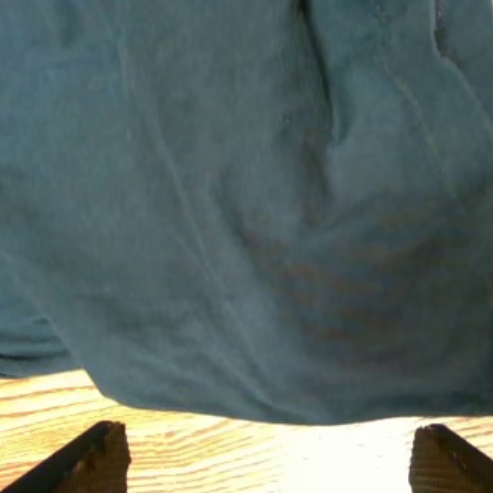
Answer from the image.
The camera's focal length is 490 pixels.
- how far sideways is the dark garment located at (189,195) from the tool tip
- left by 1.3 in
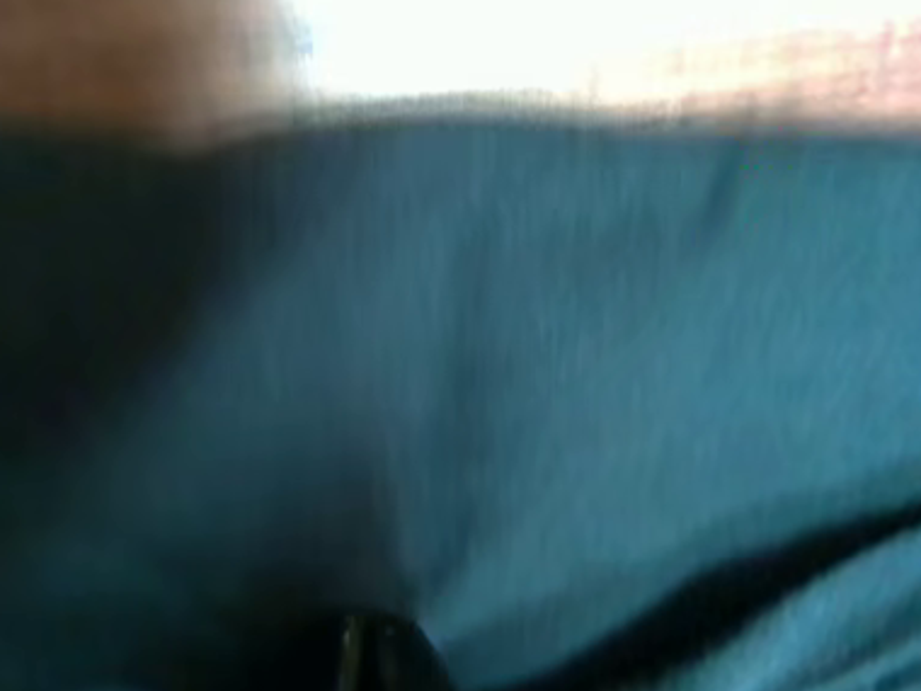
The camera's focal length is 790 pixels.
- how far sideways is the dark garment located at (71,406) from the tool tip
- left by 1.3 in
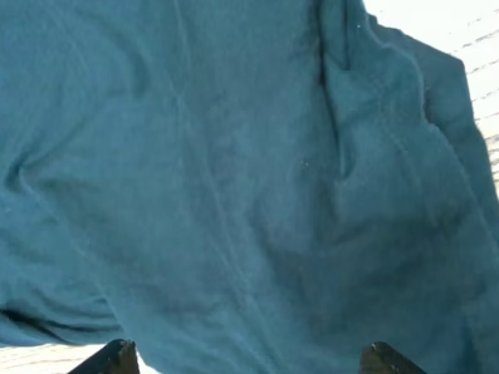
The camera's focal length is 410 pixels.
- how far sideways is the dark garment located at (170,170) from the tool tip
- left by 1.7 in
